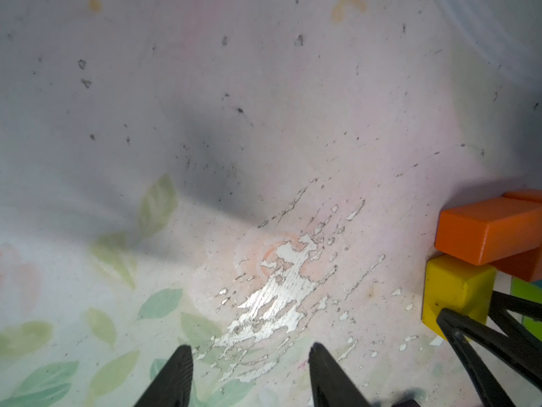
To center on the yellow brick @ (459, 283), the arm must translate right.
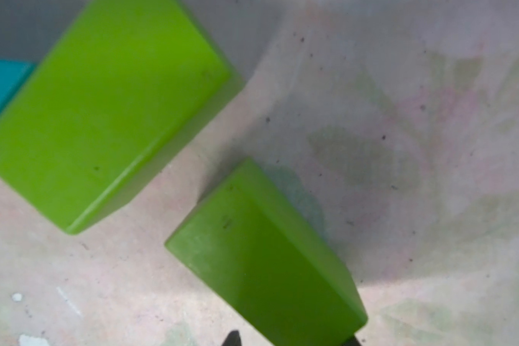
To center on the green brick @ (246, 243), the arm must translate left.
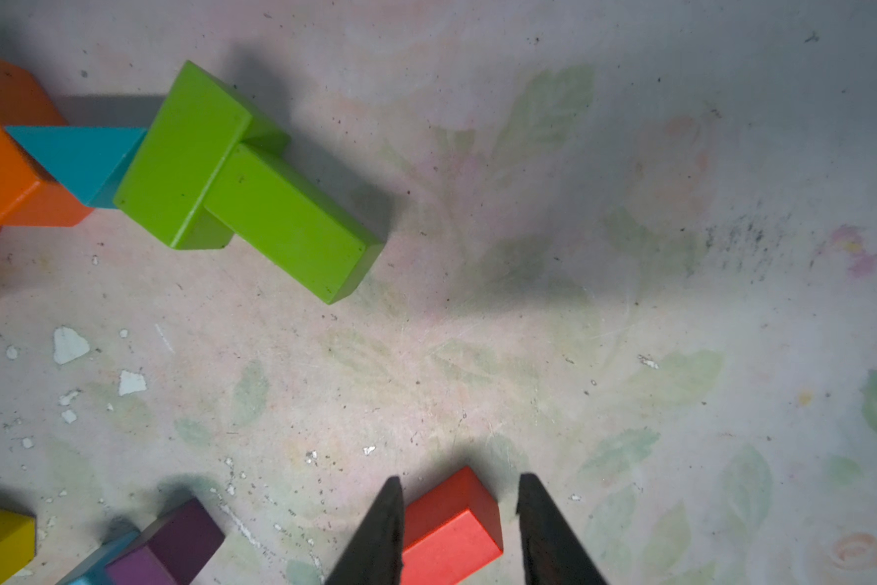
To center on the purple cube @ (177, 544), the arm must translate left.
